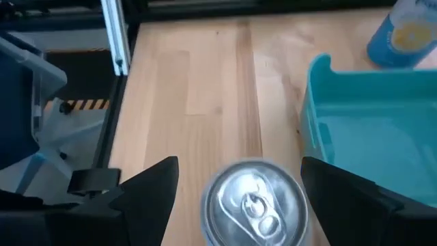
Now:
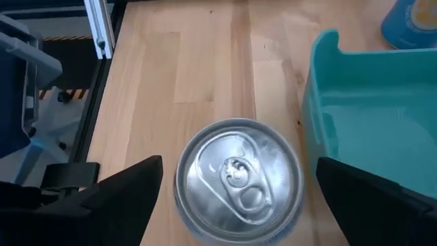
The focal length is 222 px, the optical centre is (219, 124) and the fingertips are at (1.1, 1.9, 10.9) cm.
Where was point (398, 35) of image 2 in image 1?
[381, 56]
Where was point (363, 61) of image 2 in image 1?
[352, 80]
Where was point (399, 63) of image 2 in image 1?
[383, 81]
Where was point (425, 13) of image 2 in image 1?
[403, 38]
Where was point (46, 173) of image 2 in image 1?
[72, 177]
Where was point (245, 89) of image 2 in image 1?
[249, 101]
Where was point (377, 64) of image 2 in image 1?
[364, 82]
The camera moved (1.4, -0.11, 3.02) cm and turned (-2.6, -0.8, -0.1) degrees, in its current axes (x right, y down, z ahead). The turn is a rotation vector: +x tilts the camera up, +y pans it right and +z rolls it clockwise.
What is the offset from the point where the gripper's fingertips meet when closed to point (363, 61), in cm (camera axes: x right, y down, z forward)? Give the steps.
Same point in image 1: (352, 80)
Lens distortion: small
Corrected for the turn = (352, 80) rotated by (2.6, 0.8, 0.1) degrees = (358, 69)
Parallax in y = 69 − 61 = 8 px, too small to triangulate
Depth by eye ≈ 20.9 cm
Right of the camera ≈ 13.8 cm
Down from the camera ≈ -6.0 cm
From the fingertips = (right, down, depth) − fingertips = (13.8, -6.0, 20.9) − (1.1, 1.9, 10.9) = (12.7, -7.9, 10.0) cm
Would the fingertips close on that exact spot? no
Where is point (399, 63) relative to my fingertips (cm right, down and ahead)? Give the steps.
Same point in image 1: (383, 81)
Lens distortion: small
Corrected for the turn = (383, 81) rotated by (2.6, 0.8, 0.1) degrees = (390, 70)
Parallax in x = 390 − 399 = -9 px, too small to triangulate
Depth by eye ≈ 20.9 cm
Right of the camera ≈ 17.3 cm
Down from the camera ≈ -5.8 cm
From the fingertips = (right, down, depth) − fingertips = (17.3, -5.8, 20.9) − (1.1, 1.9, 10.9) = (16.2, -7.7, 10.0) cm
Would the fingertips close on that exact spot? no
